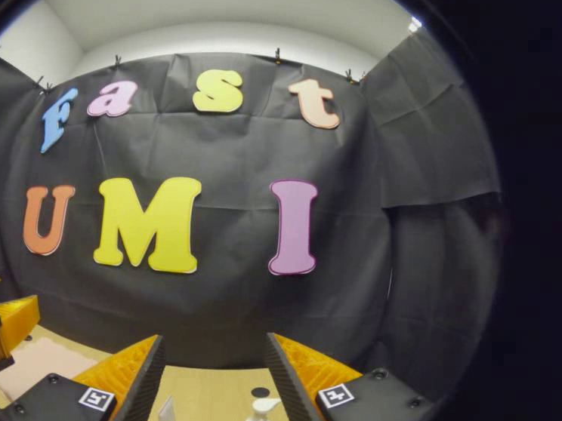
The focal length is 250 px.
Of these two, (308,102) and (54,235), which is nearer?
(54,235)

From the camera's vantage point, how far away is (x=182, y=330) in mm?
633

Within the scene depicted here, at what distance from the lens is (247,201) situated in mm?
747

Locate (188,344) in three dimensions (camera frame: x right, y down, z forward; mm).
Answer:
(-270, 476, 633)

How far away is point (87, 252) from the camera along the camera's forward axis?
607 mm

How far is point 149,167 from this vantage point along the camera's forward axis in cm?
70.2

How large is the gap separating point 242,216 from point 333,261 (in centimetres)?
34.5

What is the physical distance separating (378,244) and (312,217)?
30.3 cm

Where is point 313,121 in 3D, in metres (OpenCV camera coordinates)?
(0.142, -0.389, 0.902)

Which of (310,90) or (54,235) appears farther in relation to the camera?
(310,90)

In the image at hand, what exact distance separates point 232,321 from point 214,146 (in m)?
0.629

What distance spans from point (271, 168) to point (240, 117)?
0.235 m

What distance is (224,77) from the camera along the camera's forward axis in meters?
0.848

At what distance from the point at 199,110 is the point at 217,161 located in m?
0.248

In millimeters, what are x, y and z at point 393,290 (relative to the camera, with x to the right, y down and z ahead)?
(479, 331, 887)

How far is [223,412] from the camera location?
1.360 ft

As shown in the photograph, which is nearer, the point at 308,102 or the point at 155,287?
the point at 155,287

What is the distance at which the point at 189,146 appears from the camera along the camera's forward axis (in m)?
0.748

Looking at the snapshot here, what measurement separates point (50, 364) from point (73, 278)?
0.366 meters

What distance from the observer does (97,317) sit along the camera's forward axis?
0.577 metres

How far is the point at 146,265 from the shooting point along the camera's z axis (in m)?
0.645
